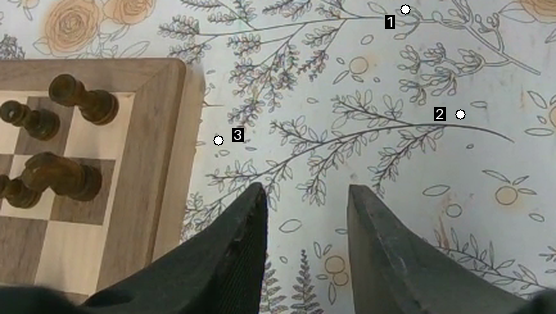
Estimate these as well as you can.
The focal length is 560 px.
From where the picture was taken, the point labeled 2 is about 24 cm away.
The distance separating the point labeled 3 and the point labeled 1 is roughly 11 cm.
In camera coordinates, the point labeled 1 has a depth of 26 cm.
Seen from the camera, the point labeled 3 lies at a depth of 28 cm.
